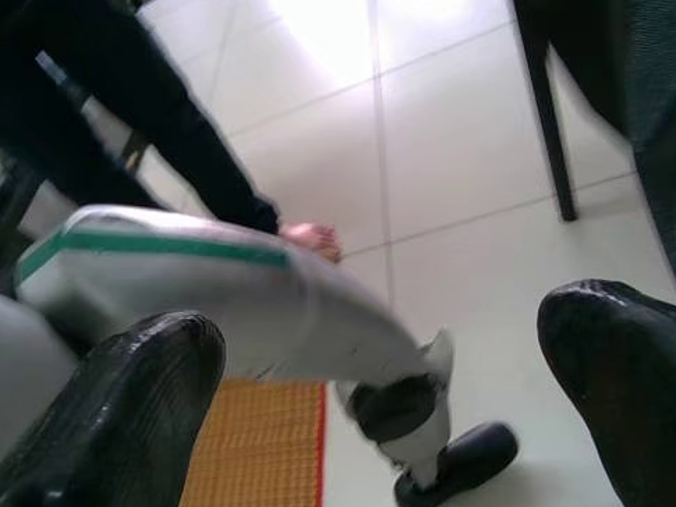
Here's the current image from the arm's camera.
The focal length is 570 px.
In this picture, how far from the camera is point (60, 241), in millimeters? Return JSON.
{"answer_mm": 241}
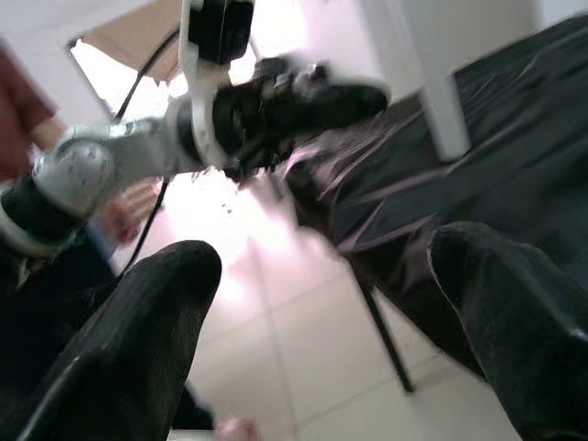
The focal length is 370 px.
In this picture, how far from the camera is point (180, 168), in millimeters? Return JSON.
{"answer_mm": 289}
